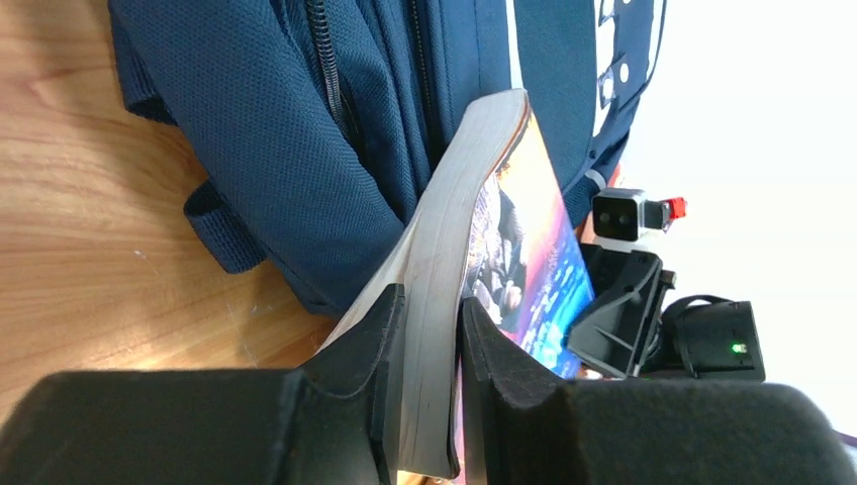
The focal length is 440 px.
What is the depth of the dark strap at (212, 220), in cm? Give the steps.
Actual span ≈ 3.0 cm
Edges: (191, 194), (250, 268)
Span in pixels = √((250 − 191)² + (268 − 194)²) = 95 px
Depth = focal length × actual span / span in pixels = 440 × 3.0 / 95 = 13.9 cm
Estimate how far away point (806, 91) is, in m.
0.543
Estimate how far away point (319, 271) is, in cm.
13.8
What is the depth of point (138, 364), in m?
0.136
